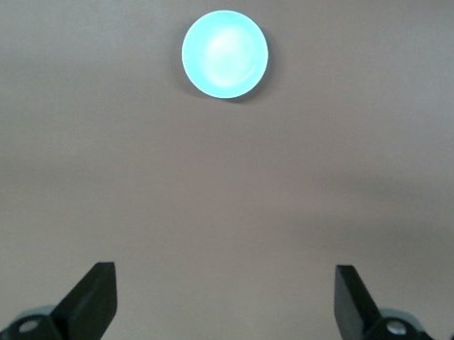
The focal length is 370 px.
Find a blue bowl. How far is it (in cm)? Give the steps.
Position in the image: (224, 54)
Opposite edges: (181, 54), (268, 54)
Size in pixels = 268 - 181 = 87 px
True size: about 12.4 cm
Distance from the camera = focal length * true size / size in pixels = 370 * 12.4 / 87 = 52.7 cm
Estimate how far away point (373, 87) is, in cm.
55.8
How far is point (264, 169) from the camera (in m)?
0.576
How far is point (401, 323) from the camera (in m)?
0.106
